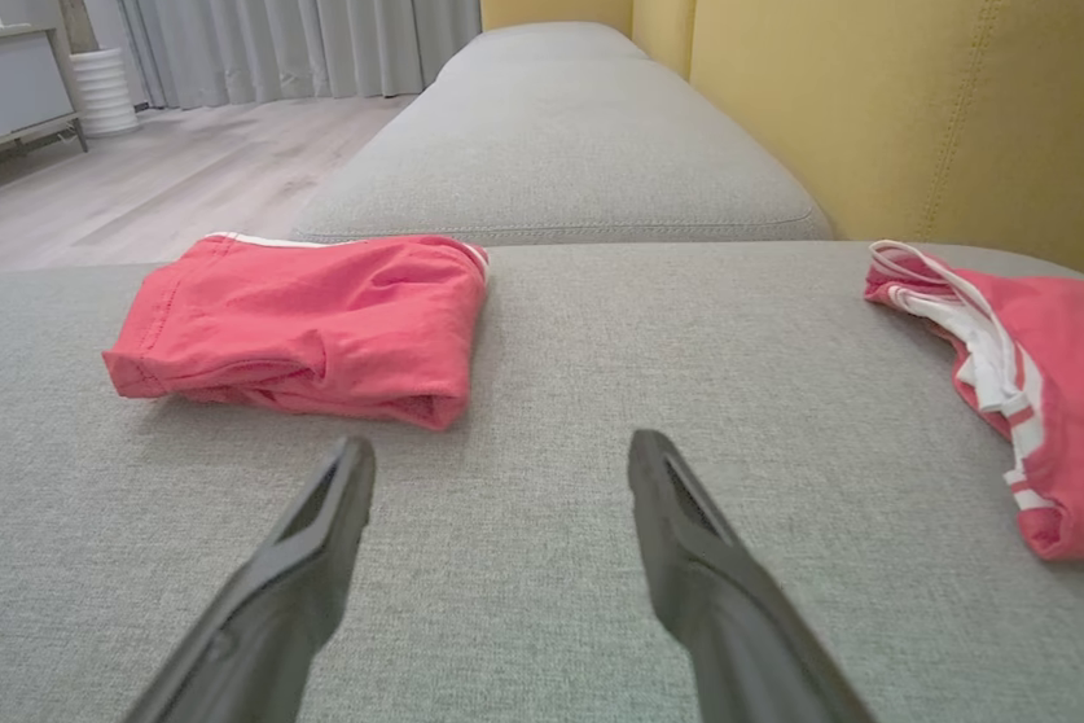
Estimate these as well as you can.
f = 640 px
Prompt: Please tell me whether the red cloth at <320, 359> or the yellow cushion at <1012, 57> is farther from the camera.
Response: yellow cushion

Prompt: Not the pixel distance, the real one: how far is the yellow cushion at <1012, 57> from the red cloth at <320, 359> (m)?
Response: 0.563

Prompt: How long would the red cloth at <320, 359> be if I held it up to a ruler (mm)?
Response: 147

